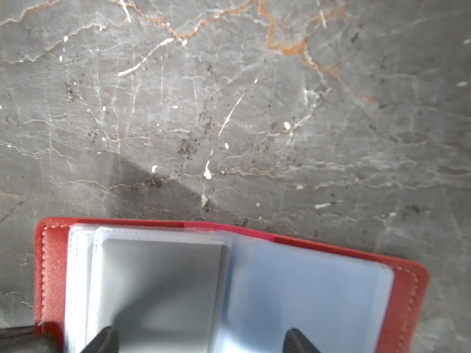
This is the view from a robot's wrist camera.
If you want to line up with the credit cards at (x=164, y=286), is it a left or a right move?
left
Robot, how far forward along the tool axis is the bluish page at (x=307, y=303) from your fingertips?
0.8cm
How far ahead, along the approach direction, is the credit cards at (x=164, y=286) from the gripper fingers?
0.7cm
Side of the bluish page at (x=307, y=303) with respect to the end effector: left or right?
right
